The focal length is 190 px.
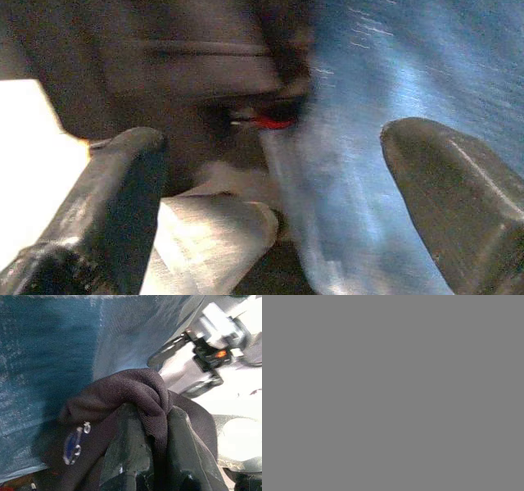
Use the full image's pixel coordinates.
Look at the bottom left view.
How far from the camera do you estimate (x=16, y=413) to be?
24.2 centimetres

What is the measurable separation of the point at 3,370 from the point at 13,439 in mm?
152

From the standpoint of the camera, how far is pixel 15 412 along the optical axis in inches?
9.34

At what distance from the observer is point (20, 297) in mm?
122

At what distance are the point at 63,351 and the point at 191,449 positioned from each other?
0.588 ft

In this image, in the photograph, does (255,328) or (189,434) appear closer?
(189,434)

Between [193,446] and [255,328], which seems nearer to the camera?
[193,446]

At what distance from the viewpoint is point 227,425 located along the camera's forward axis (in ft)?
0.91

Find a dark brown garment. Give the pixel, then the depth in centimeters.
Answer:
(127, 386), 8.3 centimeters

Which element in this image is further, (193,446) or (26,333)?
(26,333)

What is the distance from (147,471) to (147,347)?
0.29m

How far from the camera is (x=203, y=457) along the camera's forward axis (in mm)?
62

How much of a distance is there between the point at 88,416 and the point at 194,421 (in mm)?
71

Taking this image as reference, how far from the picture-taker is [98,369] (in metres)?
0.28

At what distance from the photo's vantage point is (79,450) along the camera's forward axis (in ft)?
0.45

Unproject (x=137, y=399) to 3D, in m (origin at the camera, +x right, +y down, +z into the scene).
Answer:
(0.003, 0.003, 0.077)

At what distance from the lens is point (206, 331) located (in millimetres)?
233

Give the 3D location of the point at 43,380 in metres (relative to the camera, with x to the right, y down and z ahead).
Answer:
(-0.104, -0.015, 0.224)
